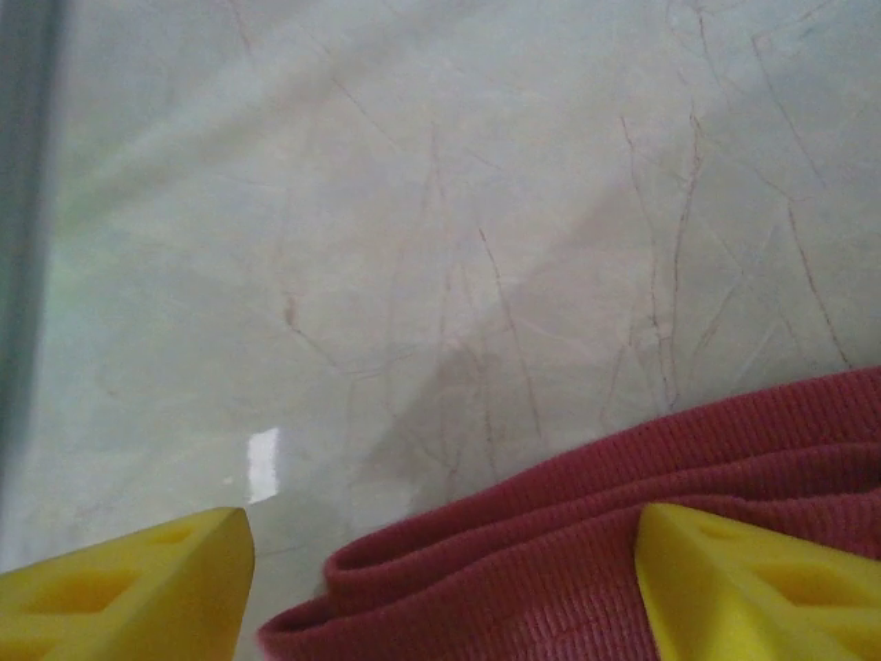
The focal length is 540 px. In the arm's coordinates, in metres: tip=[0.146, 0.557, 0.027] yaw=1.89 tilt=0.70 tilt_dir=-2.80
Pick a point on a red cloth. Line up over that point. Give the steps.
Red cloth: at (518, 570)
Where the gripper would land: (443, 534)
Error right in the image ≈ 0.013 m
Error up in the image ≈ -0.005 m
Image right, in the arm's axes = (cos(yaw), sin(yaw)) = (cos(1.89), sin(1.89)) = (-0.314, 0.949)
Image up, in the arm's axes = (-sin(yaw), cos(yaw)) = (-0.949, -0.314)
Move = error right * image right + error up * image up = 0.013 * (-0.314, 0.949) + (-0.005) * (-0.949, -0.314) = (0.001, 0.014) m
New position = tip + move = (0.146, 0.557) + (0.001, 0.014) = (0.147, 0.571) m
Length of the move = sqrt(0.001^2 + 0.014^2) = 0.014 m
Lined up to begin with (within 0.02 m)? 0.014 < 0.02, so yes
